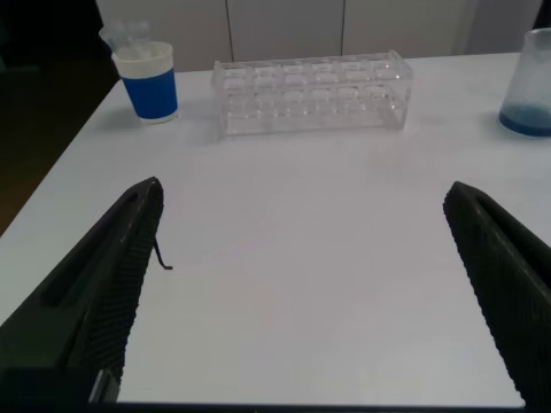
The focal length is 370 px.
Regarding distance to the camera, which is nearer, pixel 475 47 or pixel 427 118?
pixel 427 118

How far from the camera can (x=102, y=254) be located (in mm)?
84

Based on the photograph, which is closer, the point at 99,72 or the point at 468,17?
the point at 468,17

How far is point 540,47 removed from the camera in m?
0.402

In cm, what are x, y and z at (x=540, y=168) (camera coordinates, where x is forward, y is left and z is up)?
(40.1, -28.4, 4.1)

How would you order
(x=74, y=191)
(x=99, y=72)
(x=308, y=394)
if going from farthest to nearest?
(x=99, y=72) > (x=74, y=191) > (x=308, y=394)

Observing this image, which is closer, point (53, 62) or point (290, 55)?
point (290, 55)

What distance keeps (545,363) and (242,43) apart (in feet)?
4.517

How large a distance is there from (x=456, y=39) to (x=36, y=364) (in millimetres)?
1265

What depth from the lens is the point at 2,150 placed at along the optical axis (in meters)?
1.947

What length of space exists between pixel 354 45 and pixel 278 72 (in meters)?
0.976

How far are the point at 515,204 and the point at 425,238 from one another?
10.7 cm

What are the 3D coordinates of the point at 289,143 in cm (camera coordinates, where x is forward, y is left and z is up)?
(45.7, -1.8, 7.7)

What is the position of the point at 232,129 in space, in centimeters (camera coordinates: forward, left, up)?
(47.6, 5.5, 10.0)

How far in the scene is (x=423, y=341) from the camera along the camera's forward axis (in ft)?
0.853

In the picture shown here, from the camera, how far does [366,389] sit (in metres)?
0.237

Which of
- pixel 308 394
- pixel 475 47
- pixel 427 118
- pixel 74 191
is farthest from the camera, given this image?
pixel 475 47

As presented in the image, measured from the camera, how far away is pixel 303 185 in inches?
15.52

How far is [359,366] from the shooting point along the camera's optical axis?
0.248m

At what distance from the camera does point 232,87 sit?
44.4cm

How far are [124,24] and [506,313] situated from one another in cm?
50.6

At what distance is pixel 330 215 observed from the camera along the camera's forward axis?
359 mm

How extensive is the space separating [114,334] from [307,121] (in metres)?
0.421
